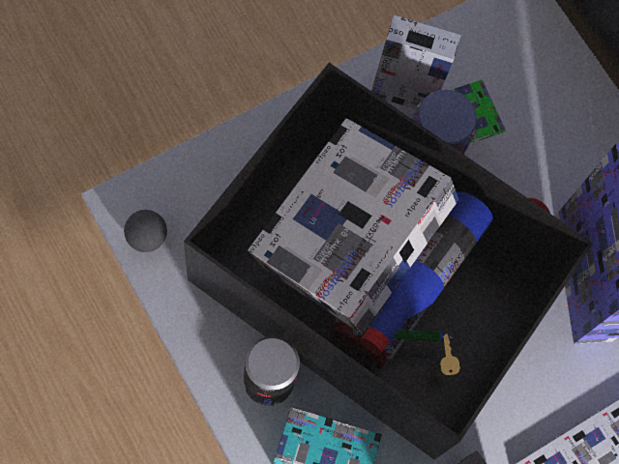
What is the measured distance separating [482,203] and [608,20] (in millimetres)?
393

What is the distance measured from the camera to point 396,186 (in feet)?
4.509

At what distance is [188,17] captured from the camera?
103.39 inches

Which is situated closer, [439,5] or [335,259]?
[335,259]

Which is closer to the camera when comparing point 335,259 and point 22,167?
point 335,259

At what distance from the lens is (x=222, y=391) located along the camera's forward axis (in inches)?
58.53

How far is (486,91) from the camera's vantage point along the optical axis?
1.648m

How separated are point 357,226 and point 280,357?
7.21 inches

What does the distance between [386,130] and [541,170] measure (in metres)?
0.258

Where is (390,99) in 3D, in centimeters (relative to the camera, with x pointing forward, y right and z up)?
(162.5, 11.4, 18.8)

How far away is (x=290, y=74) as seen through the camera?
259.9 centimetres

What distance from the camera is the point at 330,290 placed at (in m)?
1.347

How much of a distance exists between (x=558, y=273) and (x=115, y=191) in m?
0.607

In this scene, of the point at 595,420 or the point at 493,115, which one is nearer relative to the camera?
the point at 595,420

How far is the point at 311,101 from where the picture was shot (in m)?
1.492

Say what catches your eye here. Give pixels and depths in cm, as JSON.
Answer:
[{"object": "can", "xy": [271, 370], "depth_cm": 137.6}, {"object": "key", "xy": [449, 360], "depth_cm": 146.0}]

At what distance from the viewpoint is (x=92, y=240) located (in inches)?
96.25

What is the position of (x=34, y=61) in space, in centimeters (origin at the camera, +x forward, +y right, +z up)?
(256.5, -61.5, 38.2)
